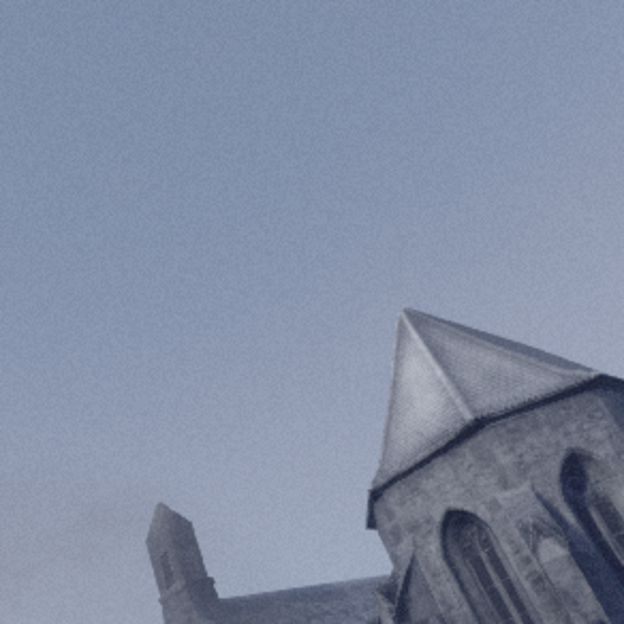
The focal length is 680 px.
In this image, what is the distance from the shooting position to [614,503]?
45.1 ft

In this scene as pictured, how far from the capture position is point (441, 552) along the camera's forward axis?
46.0 feet

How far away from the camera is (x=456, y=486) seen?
14093 millimetres

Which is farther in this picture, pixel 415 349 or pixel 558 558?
pixel 415 349

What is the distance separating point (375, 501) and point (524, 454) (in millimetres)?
3518

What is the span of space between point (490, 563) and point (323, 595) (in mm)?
16984

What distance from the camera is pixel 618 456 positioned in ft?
45.5

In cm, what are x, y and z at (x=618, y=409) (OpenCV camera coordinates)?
(625, 218, 1493)

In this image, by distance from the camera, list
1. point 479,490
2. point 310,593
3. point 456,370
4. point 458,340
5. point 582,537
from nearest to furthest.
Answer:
1. point 582,537
2. point 479,490
3. point 456,370
4. point 458,340
5. point 310,593

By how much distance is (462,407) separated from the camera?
14743 mm

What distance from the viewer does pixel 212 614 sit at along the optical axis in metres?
23.7

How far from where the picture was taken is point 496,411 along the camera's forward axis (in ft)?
46.1

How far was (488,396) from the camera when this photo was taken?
49.1ft

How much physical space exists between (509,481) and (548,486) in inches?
26.7

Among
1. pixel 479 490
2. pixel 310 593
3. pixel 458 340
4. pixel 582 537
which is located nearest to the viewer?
pixel 582 537

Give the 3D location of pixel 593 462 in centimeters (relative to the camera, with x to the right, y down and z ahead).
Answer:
(539, 309, 1390)

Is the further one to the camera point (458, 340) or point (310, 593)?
point (310, 593)

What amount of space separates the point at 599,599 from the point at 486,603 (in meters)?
2.18

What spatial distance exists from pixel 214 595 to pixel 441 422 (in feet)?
46.1

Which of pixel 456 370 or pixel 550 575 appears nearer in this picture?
pixel 550 575

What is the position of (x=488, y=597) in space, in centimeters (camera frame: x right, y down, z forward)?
(344, 580, 1364)

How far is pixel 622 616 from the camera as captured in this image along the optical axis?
39.8 feet

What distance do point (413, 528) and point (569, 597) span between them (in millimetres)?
3648
